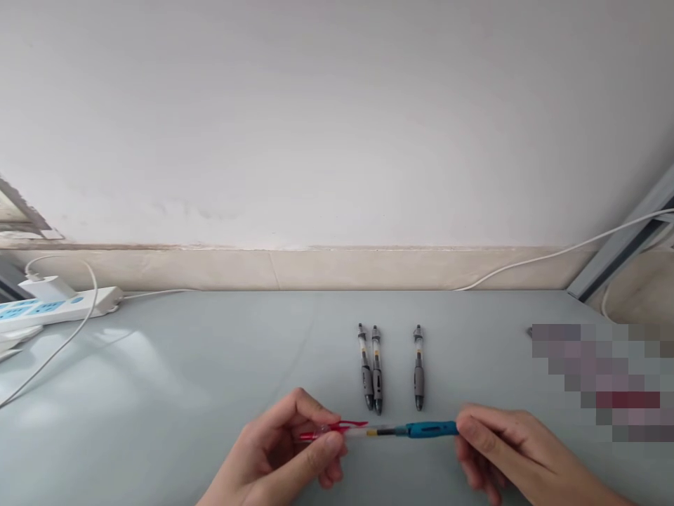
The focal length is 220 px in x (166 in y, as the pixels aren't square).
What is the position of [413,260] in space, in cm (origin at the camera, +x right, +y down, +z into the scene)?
(15.3, 1.9, 41.7)

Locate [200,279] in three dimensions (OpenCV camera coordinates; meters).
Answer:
(-0.277, 0.073, 0.488)

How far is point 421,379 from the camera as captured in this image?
10.48 inches

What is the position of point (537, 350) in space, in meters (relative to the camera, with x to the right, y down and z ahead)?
(0.312, 0.201, 0.308)

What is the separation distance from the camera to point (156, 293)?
0.488 meters

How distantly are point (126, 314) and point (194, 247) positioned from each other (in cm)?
25.8

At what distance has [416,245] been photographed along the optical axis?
41.2 centimetres

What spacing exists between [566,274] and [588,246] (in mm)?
85

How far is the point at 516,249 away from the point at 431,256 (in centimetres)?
16.7

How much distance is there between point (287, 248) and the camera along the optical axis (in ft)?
1.434

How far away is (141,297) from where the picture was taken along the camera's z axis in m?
0.485

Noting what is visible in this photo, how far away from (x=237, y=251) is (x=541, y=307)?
0.604 meters

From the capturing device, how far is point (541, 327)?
308 mm

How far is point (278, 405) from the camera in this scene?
0.619ft

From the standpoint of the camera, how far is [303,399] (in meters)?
0.189

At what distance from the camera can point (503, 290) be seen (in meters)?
0.458
